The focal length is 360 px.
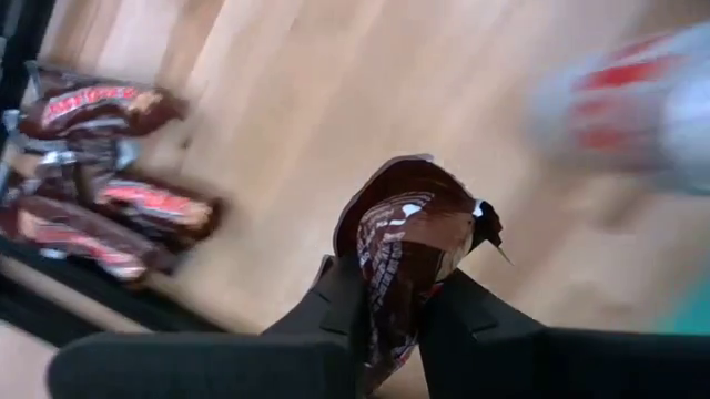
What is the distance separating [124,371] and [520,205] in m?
0.253

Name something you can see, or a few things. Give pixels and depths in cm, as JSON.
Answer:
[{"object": "dark brown wrapped bar", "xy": [409, 249], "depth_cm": 7.4}]

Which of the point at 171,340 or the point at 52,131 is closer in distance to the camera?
the point at 171,340

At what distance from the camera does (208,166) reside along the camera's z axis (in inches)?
9.85

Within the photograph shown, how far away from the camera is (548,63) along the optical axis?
0.735 ft

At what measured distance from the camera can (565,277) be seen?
260mm

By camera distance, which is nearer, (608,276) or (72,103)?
(72,103)

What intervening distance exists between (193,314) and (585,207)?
29.9 cm

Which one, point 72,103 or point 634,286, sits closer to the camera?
point 72,103

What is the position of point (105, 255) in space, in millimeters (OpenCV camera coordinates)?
(-169, 36, 239)

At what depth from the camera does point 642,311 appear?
265mm

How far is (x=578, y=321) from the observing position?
0.269m

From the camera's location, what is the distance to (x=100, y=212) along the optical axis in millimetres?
240

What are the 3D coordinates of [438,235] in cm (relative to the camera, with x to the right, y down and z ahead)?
(1.7, 0.7, 7.6)

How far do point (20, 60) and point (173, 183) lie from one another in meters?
0.119

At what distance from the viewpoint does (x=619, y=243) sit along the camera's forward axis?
252 millimetres

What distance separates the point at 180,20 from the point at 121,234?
145 mm

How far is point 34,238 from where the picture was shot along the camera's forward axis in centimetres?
23.0
